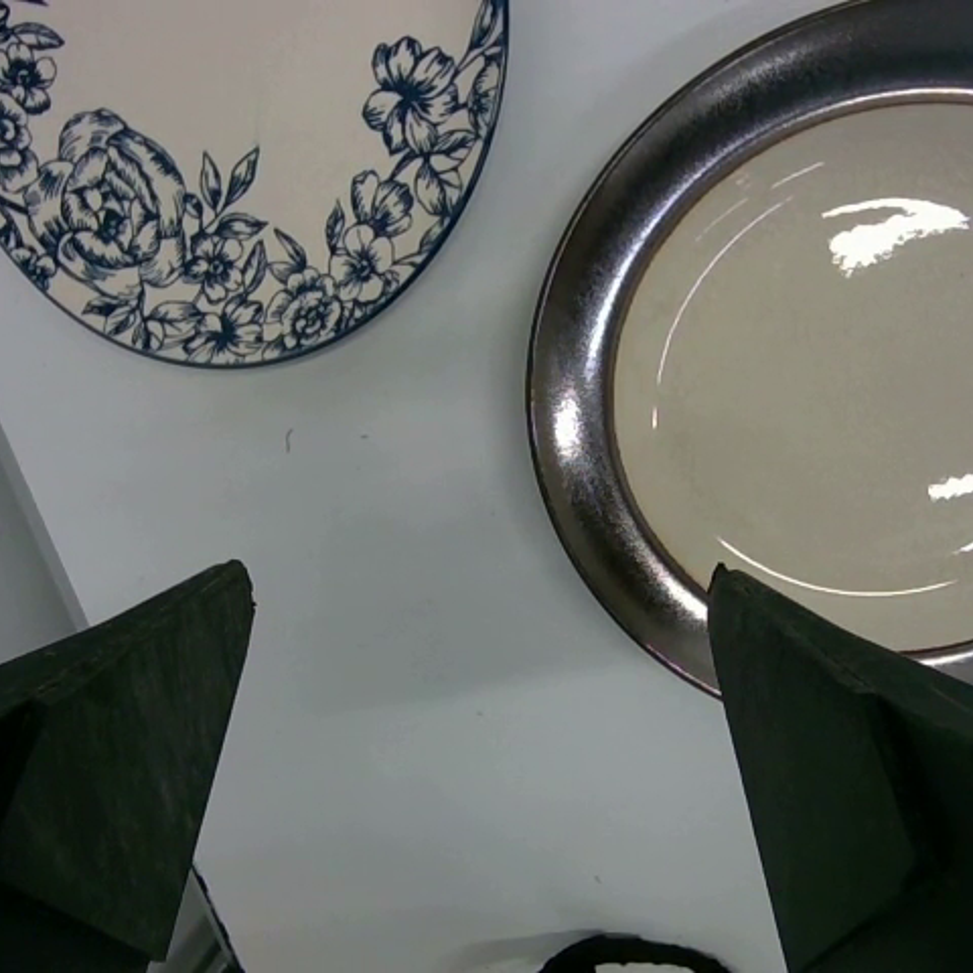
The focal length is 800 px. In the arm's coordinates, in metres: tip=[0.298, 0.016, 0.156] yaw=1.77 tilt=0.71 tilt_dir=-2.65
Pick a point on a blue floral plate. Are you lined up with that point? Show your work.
Blue floral plate: pixel (203, 163)
Spot straight below the gripper: (584, 471)
Error right in the image ≈ -0.140 m
Error up in the image ≈ 0.108 m
Image right, in the arm's axes = (cos(yaw), sin(yaw)) = (cos(1.77), sin(1.77)) = (-0.198, 0.980)
Image up, in the arm's axes = (-sin(yaw), cos(yaw)) = (-0.980, -0.198)
Move = error right * image right + error up * image up = -0.140 * (-0.198, 0.980) + 0.108 * (-0.980, -0.198) = (-0.078, -0.159) m
Target = tip + move = (0.298, 0.016) + (-0.078, -0.159) = (0.220, -0.143) m
Length of the move = sqrt((-0.078)^2 + (-0.159)^2) = 0.177 m
Lined up (within 0.02 m)? 0.177 >= 0.02, so no
